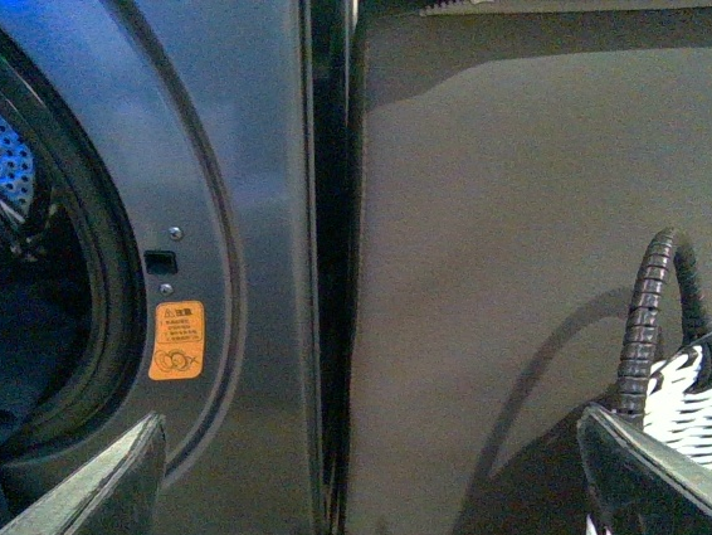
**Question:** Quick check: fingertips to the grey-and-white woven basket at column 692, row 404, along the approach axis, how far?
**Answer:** around 14.4 centimeters

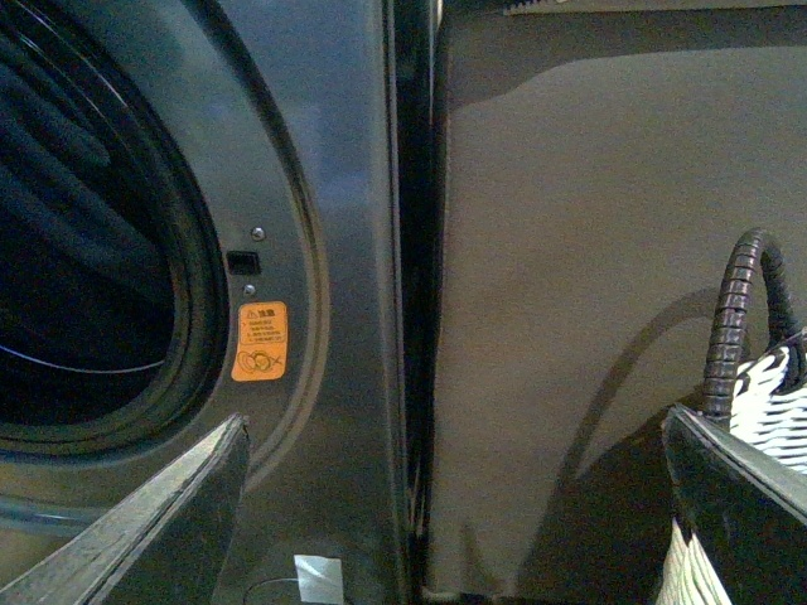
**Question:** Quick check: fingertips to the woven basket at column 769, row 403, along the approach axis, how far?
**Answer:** around 14.0 centimeters

